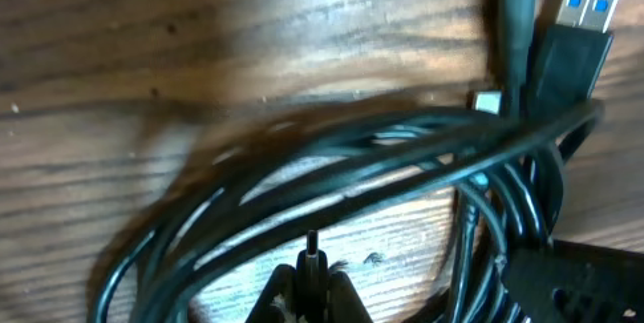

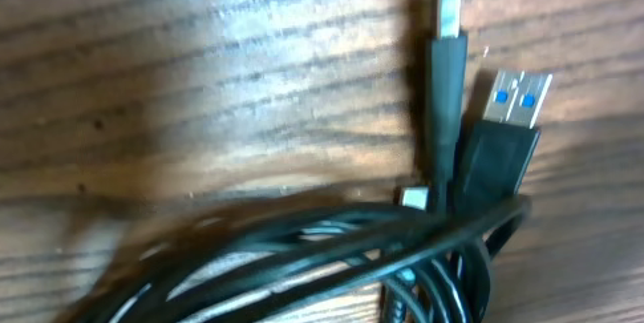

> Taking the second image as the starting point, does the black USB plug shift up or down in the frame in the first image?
up
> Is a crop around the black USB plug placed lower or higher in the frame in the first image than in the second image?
higher
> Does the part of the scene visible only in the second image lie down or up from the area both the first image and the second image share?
up
